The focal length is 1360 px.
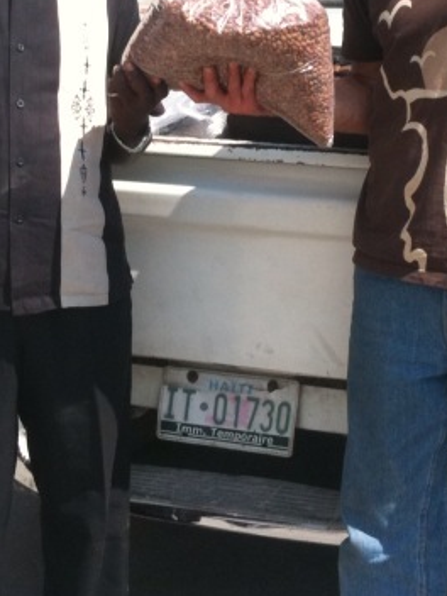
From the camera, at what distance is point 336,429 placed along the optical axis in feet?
10.6

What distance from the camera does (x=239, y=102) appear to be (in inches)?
105

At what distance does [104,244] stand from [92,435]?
0.40m

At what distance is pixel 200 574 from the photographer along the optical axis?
3935 millimetres

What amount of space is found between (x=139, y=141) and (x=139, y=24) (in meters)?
0.25

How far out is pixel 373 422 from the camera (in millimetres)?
2749

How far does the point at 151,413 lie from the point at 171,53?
124 cm

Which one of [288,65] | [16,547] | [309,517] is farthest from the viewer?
[16,547]

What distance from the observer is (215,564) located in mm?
3990

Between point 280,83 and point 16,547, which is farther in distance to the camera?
point 16,547

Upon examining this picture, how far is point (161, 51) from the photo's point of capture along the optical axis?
2596 mm

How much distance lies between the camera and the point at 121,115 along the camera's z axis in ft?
9.14

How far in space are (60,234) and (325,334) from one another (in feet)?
2.20

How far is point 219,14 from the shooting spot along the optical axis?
2.55m

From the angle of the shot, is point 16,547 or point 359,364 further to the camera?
point 16,547

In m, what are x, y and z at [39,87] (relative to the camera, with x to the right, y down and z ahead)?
(-0.37, -0.43, 2.73)

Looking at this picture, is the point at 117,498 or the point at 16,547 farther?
the point at 16,547

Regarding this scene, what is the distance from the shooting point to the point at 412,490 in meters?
2.77

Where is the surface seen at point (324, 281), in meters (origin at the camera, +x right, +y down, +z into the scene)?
(0.23, -0.04, 3.05)

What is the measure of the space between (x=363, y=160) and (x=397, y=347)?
1.54 ft

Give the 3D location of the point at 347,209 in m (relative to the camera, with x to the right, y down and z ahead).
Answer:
(0.27, -0.19, 2.96)

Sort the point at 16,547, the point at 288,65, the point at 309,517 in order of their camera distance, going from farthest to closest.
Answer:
1. the point at 16,547
2. the point at 309,517
3. the point at 288,65

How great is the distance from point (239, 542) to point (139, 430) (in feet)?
2.21
